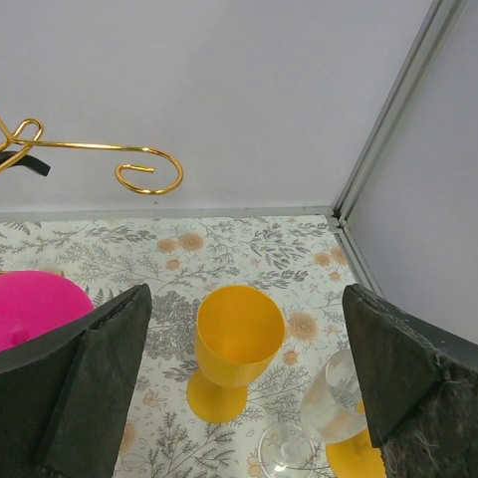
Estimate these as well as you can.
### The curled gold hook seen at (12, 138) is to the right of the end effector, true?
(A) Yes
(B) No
B

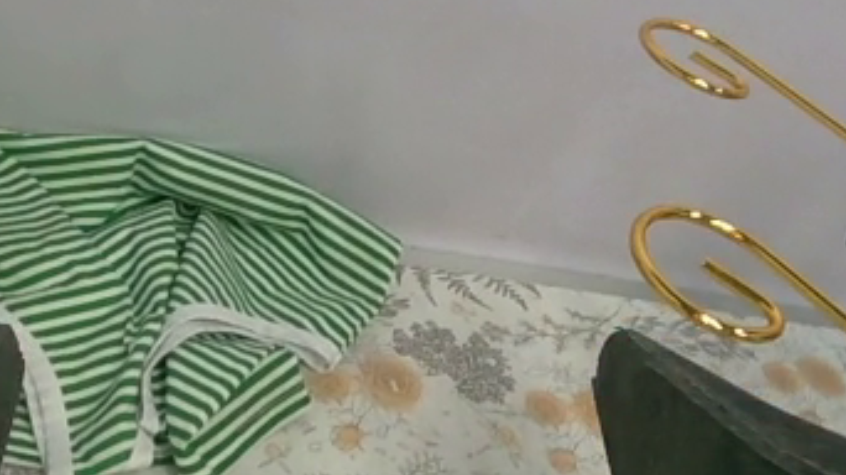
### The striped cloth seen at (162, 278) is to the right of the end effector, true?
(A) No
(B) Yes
A

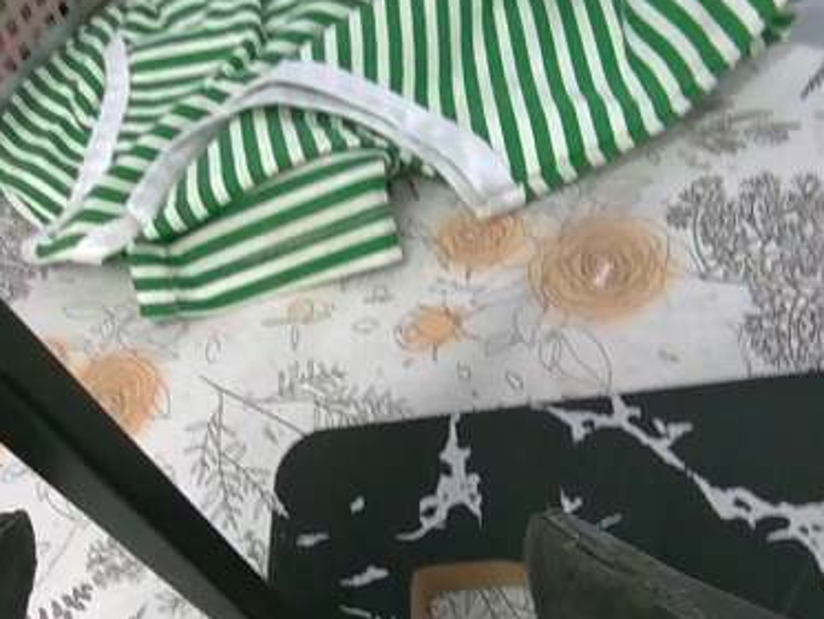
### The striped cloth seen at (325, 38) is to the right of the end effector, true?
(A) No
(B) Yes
B

